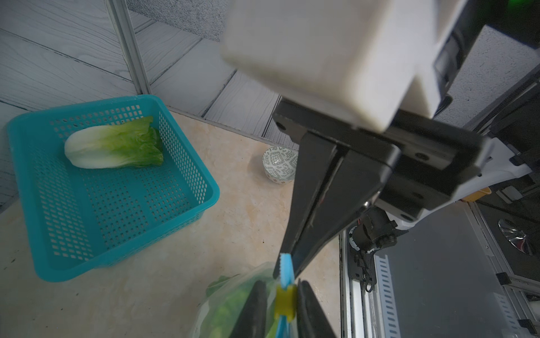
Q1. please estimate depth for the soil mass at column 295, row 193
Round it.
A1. I can't spot any soil mass.

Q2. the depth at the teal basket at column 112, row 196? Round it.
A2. Roughly 41 cm

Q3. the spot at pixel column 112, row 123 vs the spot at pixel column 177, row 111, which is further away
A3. The spot at pixel column 177, row 111

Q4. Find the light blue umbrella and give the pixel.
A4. This image doesn't seem to have a light blue umbrella in it.

